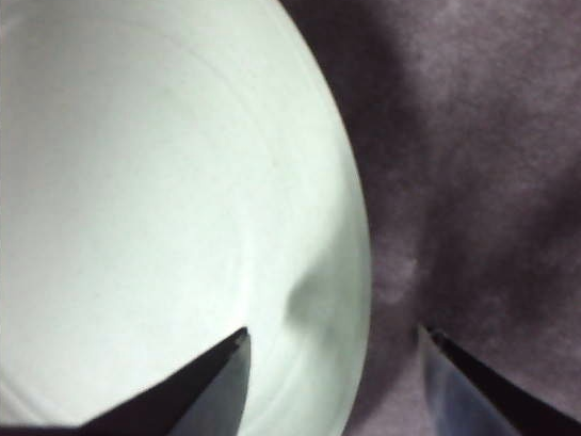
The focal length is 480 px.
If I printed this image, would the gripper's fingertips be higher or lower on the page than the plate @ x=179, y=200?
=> Lower.
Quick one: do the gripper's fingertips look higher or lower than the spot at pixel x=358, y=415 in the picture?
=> Higher.
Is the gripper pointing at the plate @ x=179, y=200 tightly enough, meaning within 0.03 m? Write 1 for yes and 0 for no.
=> 0
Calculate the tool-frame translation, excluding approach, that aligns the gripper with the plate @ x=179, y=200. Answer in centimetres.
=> Left 5.2 cm, up 3.1 cm.
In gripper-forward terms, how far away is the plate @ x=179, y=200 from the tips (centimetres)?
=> 4.1 cm.
